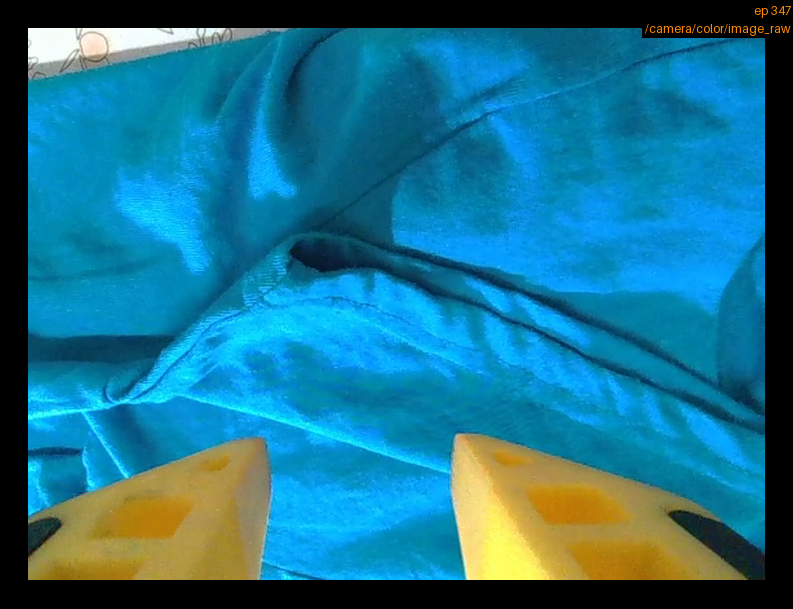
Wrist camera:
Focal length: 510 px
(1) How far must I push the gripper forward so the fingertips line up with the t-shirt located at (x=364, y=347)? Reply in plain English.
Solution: Roughly 5.4 centimeters.
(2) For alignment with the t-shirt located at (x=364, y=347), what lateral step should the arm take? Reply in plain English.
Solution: About 0.2 centimeters to the right, I think.
